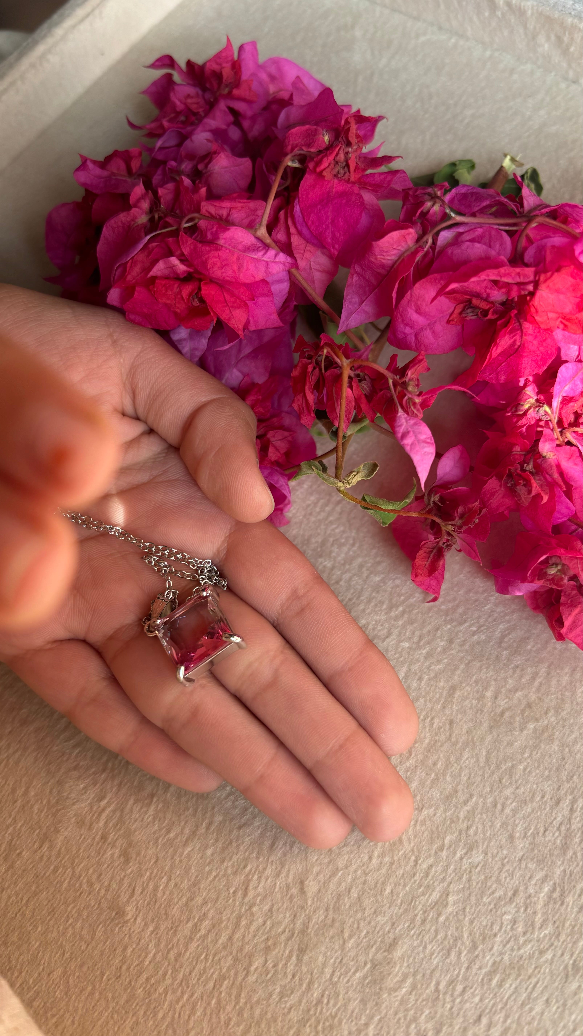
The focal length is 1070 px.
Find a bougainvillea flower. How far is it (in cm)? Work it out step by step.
Pixel: (376, 276)
Edge pixels: (344, 330), (400, 223)
Size in pixels = √((400 - 344)² + (330 - 223)²) = 121 px
True size ≈ 3.4 cm
Distance from the camera = focal length × true size / size in pixels = 1070 × 3.4 / 121 = 30.1 cm
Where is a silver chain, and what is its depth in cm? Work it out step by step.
Pixel: (157, 553)
Edge pixels: (59, 510), (225, 584)
Size in pixels = √((225 - 59)² + (584 - 510)²) = 182 px
True size ≈ 5.7 cm
Distance from the camera = focal length × true size / size in pixels = 1070 × 5.7 / 182 = 33.5 cm
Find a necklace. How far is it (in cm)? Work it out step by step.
Pixel: (184, 620)
Edge pixels: (78, 512), (221, 659)
Size in pixels = √((221 - 78)² + (659 - 512)²) = 205 px
True size ≈ 6.1 cm
Distance from the camera = focal length × true size / size in pixels = 1070 × 6.1 / 205 = 31.8 cm
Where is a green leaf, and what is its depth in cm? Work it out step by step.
Pixel: (448, 174)
Edge pixels: (412, 182), (475, 167)
Size in pixels = √((475 - 412)² + (182 - 167)²) = 65 px
True size ≈ 2.2 cm
Distance from the camera = focal length × true size / size in pixels = 1070 × 2.2 / 65 = 36.2 cm
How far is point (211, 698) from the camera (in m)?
0.312
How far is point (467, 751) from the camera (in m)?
0.322
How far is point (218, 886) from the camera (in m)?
0.312
